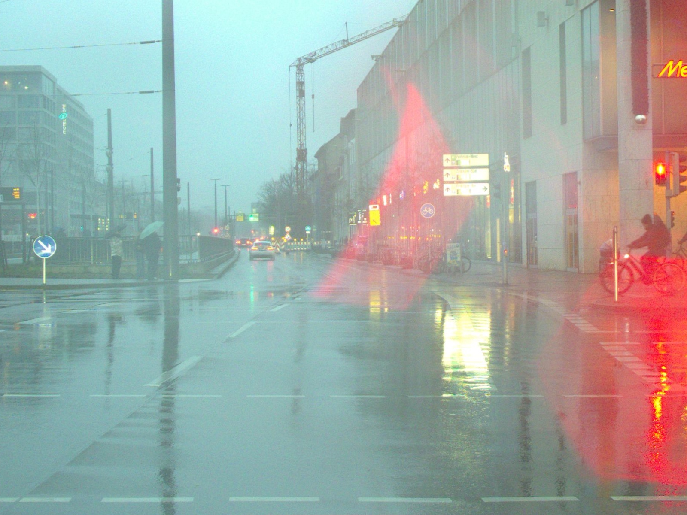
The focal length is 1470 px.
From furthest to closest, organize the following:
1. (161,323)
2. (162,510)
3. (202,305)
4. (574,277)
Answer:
(574,277), (202,305), (161,323), (162,510)

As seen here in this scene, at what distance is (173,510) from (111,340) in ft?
105

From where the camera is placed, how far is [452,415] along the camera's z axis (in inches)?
2228

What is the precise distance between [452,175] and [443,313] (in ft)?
24.1

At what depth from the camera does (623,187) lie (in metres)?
50.9

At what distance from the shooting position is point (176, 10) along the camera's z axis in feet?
150

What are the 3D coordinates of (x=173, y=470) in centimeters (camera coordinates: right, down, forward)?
(-105, 130, 907)

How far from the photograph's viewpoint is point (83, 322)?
130ft

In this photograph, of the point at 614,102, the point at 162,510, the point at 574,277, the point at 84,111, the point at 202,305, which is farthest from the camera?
the point at 574,277

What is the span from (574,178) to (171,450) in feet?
150

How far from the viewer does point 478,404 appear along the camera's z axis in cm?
5682

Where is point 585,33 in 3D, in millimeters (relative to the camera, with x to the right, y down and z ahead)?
(8608, -7922, 52417)

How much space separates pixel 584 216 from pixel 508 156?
12.1 ft

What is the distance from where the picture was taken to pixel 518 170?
186ft

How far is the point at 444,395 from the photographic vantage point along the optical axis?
56539mm

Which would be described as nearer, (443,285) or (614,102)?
(614,102)

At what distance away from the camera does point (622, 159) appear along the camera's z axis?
2001 inches

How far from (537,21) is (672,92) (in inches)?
536

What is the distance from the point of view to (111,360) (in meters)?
39.4

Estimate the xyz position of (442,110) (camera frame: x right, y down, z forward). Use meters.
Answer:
(3.81, -5.64, 56.58)

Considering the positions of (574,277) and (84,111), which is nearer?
(84,111)

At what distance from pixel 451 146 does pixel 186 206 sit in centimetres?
1455
